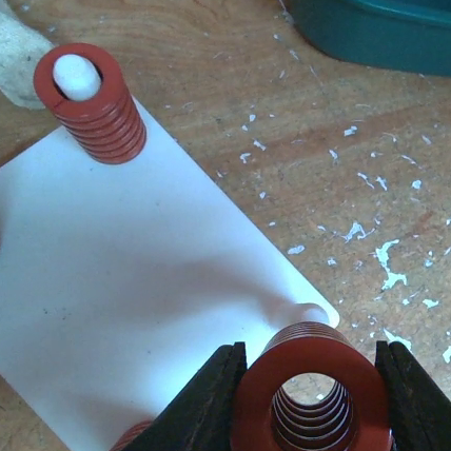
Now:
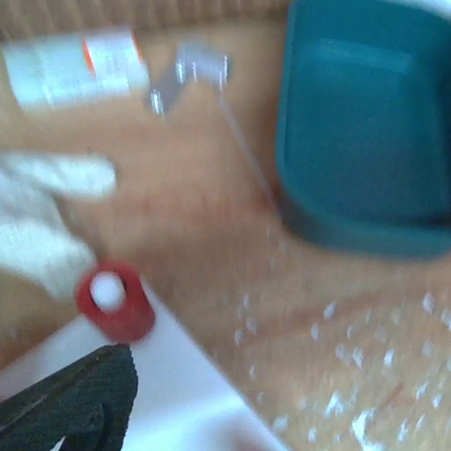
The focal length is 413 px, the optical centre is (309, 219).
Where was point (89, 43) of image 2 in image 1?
out of view
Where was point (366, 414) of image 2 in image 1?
[391, 241]
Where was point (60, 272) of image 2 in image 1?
[18, 71]
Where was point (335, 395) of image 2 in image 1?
[357, 221]
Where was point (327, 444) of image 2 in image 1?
[348, 269]
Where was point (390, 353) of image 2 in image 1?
[419, 178]
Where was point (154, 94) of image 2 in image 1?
out of view
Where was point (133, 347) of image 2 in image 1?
[121, 162]
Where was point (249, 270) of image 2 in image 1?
[254, 81]
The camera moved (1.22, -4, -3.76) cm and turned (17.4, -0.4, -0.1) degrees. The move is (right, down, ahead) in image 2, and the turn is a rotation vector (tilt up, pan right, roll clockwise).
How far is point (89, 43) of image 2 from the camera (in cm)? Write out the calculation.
In image 1: out of view, so can't triangulate
Estimated depth ~ 33.3 cm
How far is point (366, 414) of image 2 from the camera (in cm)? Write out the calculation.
In image 1: (391, 241)
Lens distortion: small
With the camera's turn undone = (391, 241) rotated by (-17.4, 0.4, 0.1) degrees = (399, 373)
Disparity in y = 373 - 414 = -41 px
Pixels from centre = 373 - 219 = 154 px
Depth = (focal length * move down - pixels from centre * move ahead) / disparity = (413 * (-4) - 154 * (-3.76)) / (-41) = (-1652 - (-579.04)) / (-41) = -1072.96 / (-41) = 26.2 cm
